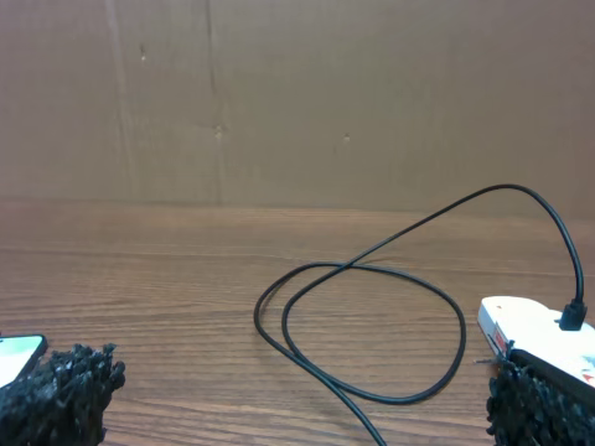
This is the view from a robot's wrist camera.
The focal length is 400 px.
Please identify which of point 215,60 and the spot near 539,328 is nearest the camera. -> The spot near 539,328.
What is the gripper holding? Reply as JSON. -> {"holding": null}
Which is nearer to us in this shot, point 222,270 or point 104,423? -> Point 104,423.
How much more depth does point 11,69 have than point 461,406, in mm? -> 290 millimeters.
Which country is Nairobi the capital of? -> Kenya
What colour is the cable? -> Black
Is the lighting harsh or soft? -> The lighting is fairly soft and even, with no harsh shadows across the table.
